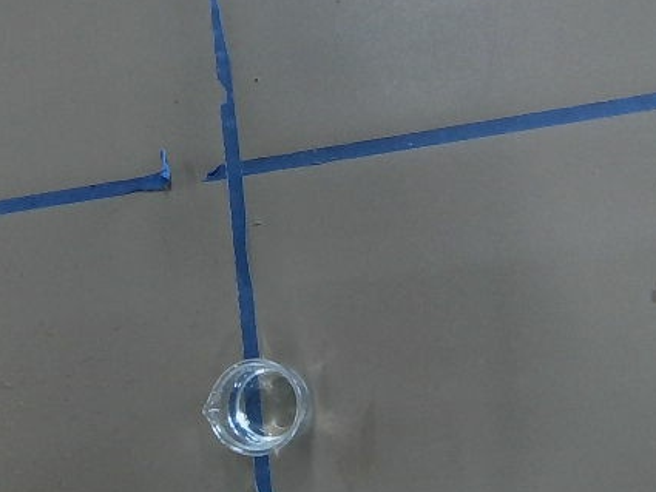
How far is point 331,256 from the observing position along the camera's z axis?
0.44 m

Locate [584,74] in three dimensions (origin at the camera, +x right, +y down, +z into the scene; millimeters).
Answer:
(157, -105, 436)

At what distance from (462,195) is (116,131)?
229 millimetres

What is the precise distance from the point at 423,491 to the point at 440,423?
0.130ft

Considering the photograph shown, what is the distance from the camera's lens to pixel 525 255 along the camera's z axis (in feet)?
1.39

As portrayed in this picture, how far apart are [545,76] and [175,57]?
239 mm

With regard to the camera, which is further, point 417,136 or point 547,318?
point 417,136

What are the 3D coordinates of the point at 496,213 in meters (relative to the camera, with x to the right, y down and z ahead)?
(0.101, -0.020, 0.429)

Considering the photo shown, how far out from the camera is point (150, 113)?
18.55 inches

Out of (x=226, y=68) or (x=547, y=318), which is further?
(x=226, y=68)

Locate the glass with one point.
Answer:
(258,409)

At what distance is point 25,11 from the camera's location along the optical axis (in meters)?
0.50

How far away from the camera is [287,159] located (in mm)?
453

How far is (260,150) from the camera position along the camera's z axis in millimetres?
456

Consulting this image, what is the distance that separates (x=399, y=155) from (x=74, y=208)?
213mm

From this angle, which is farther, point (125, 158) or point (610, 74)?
point (125, 158)

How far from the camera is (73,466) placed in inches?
17.29

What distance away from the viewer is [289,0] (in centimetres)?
47.1
